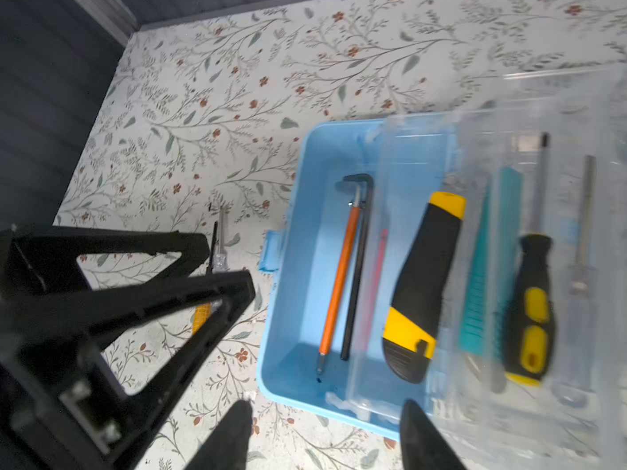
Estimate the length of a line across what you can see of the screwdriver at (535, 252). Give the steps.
Physical size ≈ 15.7 cm
Endpoints: (524, 384), (545, 133)
Size in pixels = sqrt((545 - 524)^2 + (384 - 133)^2) = 252 px
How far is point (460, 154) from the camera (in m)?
0.259
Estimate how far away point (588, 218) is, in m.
0.180
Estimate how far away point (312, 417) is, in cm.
32.0
